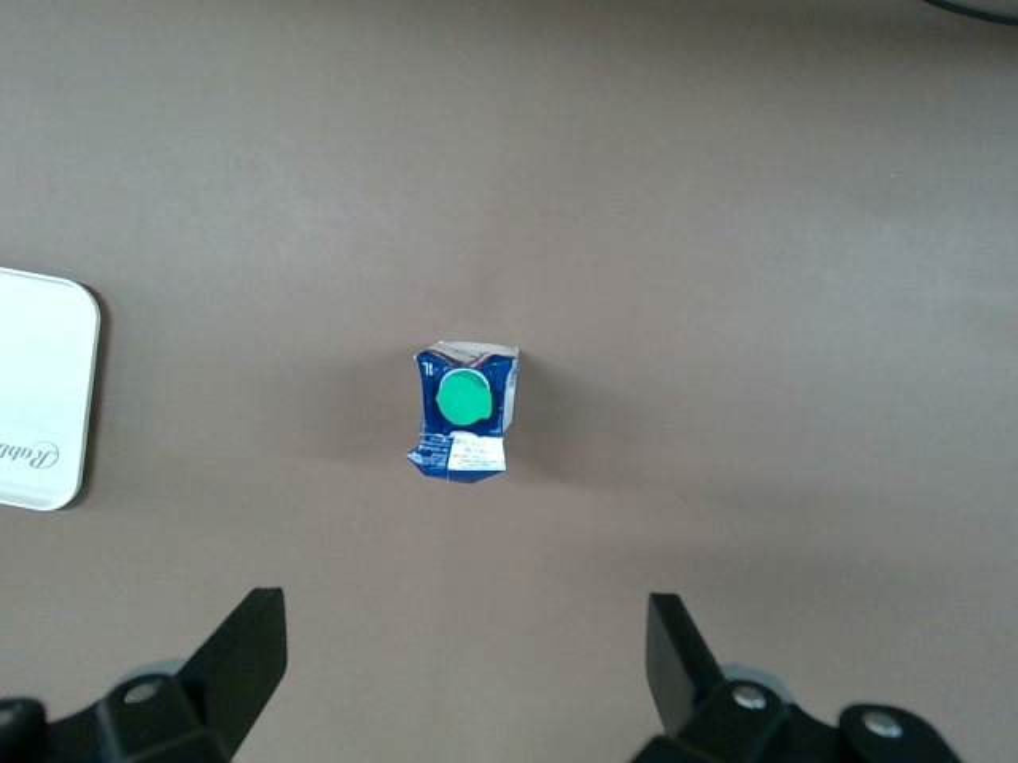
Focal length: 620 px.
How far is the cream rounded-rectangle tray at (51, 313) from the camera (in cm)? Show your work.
Real span ~ 21.9 cm
Edge pixels: (50, 277), (50, 509)
Apparent span = 509 - 277 = 232 px
Depth = focal length * real span / apparent span = 620 * 21.9 / 232 = 58.5 cm
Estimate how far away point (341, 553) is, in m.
0.589
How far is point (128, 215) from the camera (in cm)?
56.0
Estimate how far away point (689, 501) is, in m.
0.578
